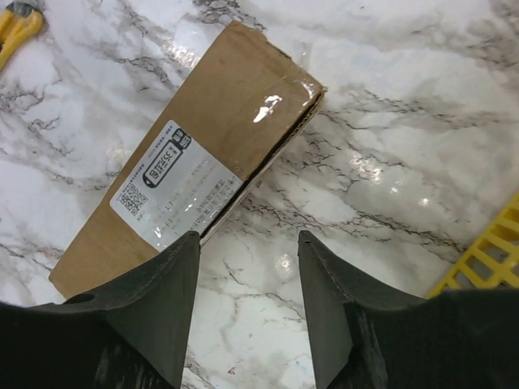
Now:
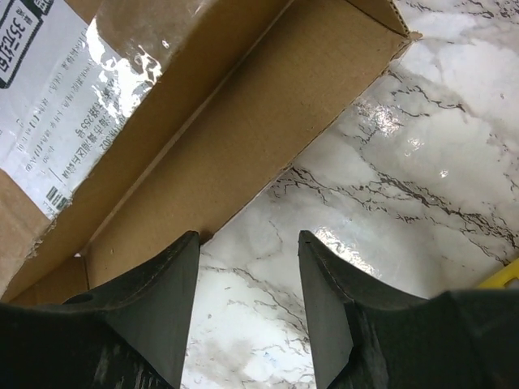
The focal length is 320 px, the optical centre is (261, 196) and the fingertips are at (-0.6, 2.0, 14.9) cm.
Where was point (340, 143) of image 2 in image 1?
[329, 194]
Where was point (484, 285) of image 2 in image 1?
[442, 280]
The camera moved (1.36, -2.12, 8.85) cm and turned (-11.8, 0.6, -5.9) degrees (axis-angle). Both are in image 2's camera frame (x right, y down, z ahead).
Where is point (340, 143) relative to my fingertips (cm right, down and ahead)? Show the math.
In image 1: (329, 194)
Lens distortion: small
With the camera's turn undone = (329, 194) rotated by (11.8, -0.6, 5.9) degrees = (330, 134)
Disparity in x = 330 − 340 = -10 px
Pixels from centre = 330 − 261 = 69 px
Depth = (focal length × move right − pixels from centre × move ahead) / disparity = (320 × 1.36 − 69 × 8.85) / (-10) = (435.2 − 610.65) / (-10) = -175.45 / (-10) = 17.5 cm
Right of the camera = (x − centre x) × depth / focal length = (340 − 261) × 17.5 / 320 = 4.3 cm
Down from the camera = (y − centre y) × depth / focal length = (143 − 196) × 17.5 / 320 = -2.9 cm
Offset = (right, down, depth) − fingertips = (4.3, -2.9, 17.5) − (-0.6, 2.0, 14.9) = (4.9, -4.9, 2.6) cm
Would the fingertips close on that exact spot? no
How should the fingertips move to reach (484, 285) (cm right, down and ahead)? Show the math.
In image 1: (442, 280)
Lens distortion: small
With the camera's turn undone = (442, 280) rotated by (11.8, -0.6, 5.9) degrees = (425, 229)
Disparity in x = 425 − 484 = -59 px
Pixels from centre = 425 − 261 = 164 px
Depth = (focal length × move right − pixels from centre × move ahead) / disparity = (320 × 1.36 − 164 × 8.85) / (-59) = (435.2 − 1451.4) / (-59) = -1016.2 / (-59) = 17.2 cm
Right of the camera ≈ 12.2 cm
Down from the camera ≈ 4.9 cm
Offset = (right, down, depth) − fingertips = (12.2, 4.9, 17.2) − (-0.6, 2.0, 14.9) = (12.8, 2.9, 2.3) cm
Would the fingertips close on that exact spot? no
